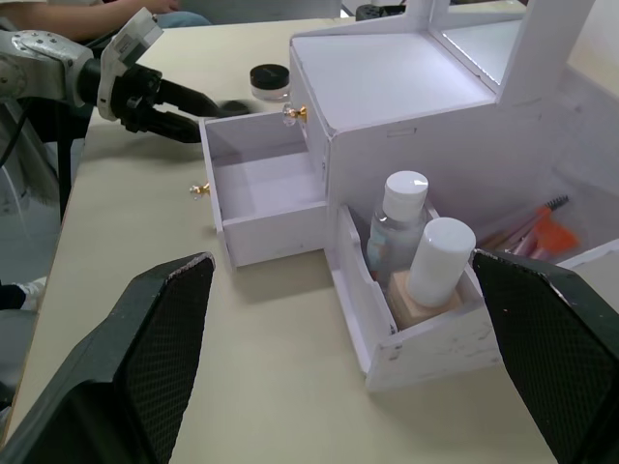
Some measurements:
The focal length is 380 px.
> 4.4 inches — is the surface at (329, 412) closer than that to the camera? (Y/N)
N.
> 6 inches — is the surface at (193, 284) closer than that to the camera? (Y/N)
Y.
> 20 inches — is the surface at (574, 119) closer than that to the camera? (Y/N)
Y.
